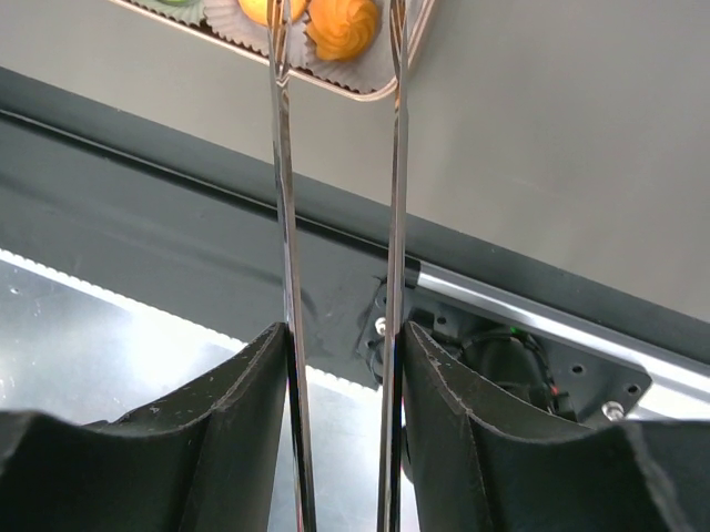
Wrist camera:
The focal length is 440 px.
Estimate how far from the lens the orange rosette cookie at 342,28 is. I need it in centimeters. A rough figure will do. 22 cm.
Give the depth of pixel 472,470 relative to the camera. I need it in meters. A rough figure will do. 0.06 m.
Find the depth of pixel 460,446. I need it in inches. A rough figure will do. 3 in.
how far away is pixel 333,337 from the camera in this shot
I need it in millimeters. 342 mm.
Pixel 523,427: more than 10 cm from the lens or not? No.
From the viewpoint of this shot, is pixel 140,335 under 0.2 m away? No.
